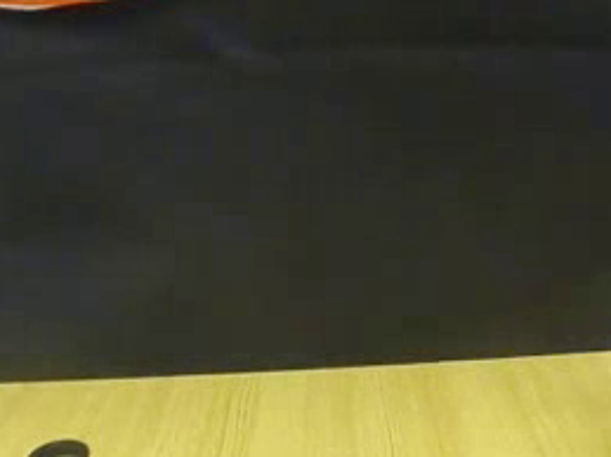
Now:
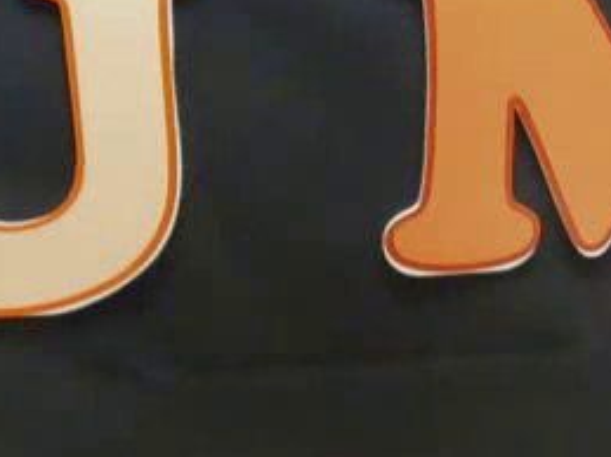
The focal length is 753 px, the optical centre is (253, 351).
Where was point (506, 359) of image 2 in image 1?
[596, 68]
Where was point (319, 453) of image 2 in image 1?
[403, 153]
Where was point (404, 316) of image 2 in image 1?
[492, 5]
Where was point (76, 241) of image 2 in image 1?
out of view
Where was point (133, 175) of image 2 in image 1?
out of view
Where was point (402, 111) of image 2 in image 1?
out of view
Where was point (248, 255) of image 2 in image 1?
out of view
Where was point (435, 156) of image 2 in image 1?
out of view
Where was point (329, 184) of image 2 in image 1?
out of view
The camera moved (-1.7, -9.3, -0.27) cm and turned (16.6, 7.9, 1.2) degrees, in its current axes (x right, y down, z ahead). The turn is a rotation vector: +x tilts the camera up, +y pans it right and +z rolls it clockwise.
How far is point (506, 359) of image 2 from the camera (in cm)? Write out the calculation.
Match in image 1: (596, 68)
Lens distortion: too large to triangulate
Depth ≈ 53.9 cm
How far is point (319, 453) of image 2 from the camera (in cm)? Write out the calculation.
Match in image 1: (403, 153)
Lens distortion: too large to triangulate
Depth ≈ 55.2 cm
